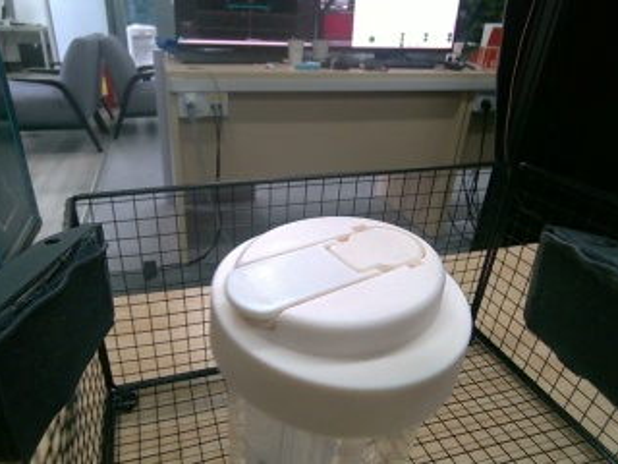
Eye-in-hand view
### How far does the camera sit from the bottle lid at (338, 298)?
It's 12 cm away.

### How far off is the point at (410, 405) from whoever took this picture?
Its depth is about 12 cm.

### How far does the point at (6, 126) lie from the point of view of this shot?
Close to 140 cm.

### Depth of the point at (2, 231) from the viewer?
Approximately 133 cm.

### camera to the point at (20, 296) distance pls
The depth is 6 cm.

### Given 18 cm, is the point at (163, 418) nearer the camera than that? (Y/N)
N

